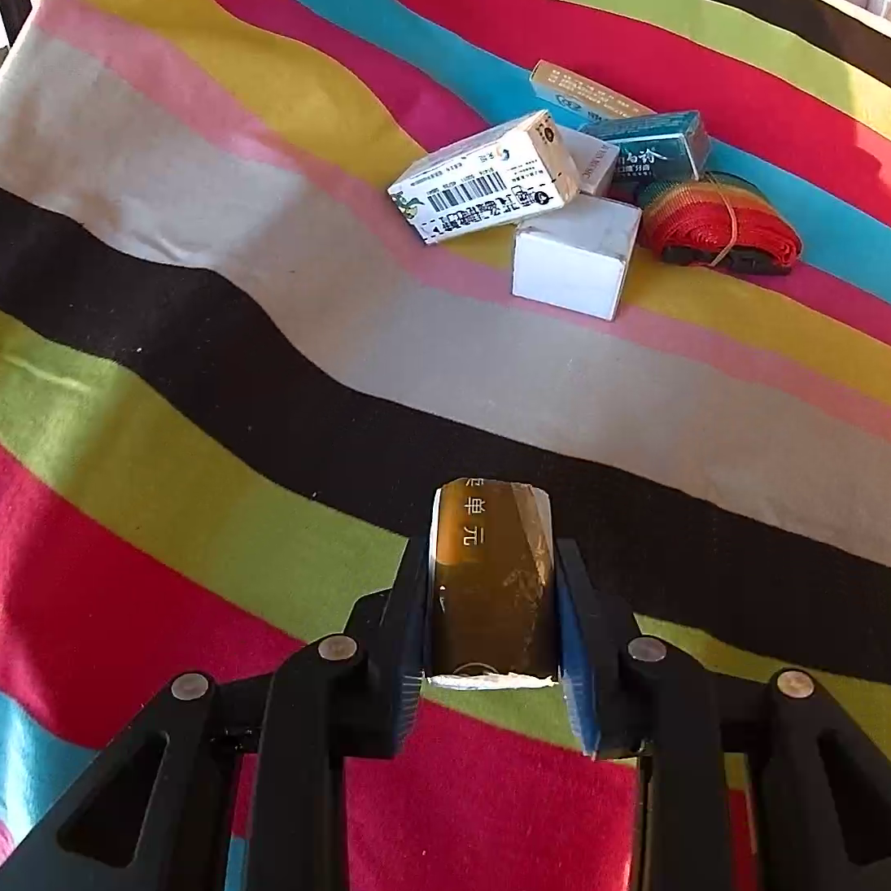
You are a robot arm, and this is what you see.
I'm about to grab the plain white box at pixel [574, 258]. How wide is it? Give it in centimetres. For the plain white box at pixel [574, 258], the width is 4.2 cm.
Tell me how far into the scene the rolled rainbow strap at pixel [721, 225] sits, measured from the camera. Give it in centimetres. The rolled rainbow strap at pixel [721, 225] appears at a camera distance of 19.2 cm.
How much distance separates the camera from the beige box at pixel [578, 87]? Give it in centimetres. The camera sees the beige box at pixel [578, 87] at a depth of 21.6 cm.
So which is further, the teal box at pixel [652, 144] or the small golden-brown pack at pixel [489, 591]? Given the teal box at pixel [652, 144] and the small golden-brown pack at pixel [489, 591], the farther one from the lens is the teal box.
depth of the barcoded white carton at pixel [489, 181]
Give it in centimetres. The estimated depth of the barcoded white carton at pixel [489, 181] from the camera is 16.7 cm.
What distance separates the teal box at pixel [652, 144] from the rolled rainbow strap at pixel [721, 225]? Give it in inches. Measured point to point, the teal box at pixel [652, 144] and the rolled rainbow strap at pixel [721, 225] are 1.9 in apart.
